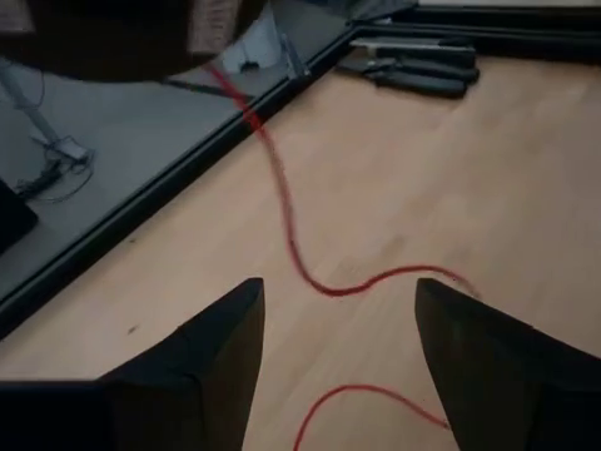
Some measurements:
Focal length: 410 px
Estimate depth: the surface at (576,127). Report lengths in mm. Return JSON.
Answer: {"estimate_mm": 306}
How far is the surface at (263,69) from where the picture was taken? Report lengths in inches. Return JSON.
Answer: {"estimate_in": 93.3}
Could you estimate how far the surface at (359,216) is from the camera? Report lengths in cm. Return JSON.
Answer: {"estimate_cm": 30.0}
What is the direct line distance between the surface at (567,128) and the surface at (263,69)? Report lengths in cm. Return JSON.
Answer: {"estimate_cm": 226.4}
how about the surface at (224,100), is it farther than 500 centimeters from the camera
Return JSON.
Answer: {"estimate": false}
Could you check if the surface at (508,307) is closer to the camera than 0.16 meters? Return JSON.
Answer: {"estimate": false}
